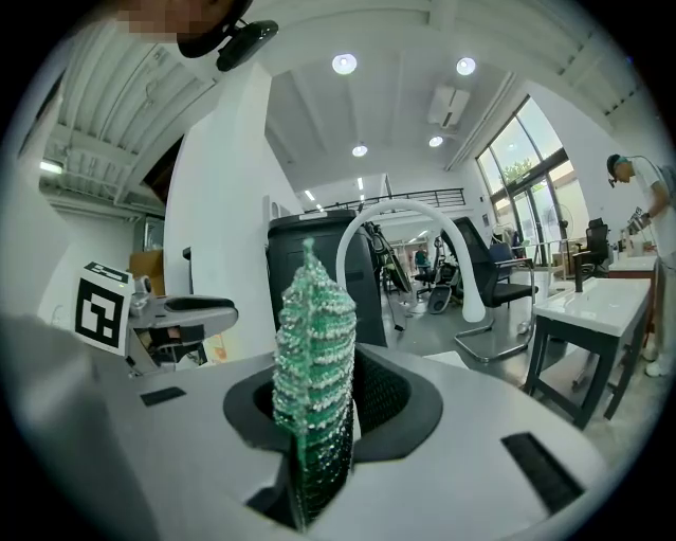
the spot at pixel (370, 282) z-depth (m): 0.792
camera depth of the spot at pixel (235, 336) (m): 0.367
range to the spot at pixel (196, 281) (m): 0.452
spatial distance the spot at pixel (197, 285) to the spot at pixel (466, 271) (m): 0.715
the spot at pixel (466, 271) range from camera (m): 0.177
lens-to-spot at pixel (266, 288) distance (m): 0.680
the spot at pixel (197, 285) depth from viewpoint (m): 0.451
the spot at pixel (208, 188) camera distance (m): 0.462
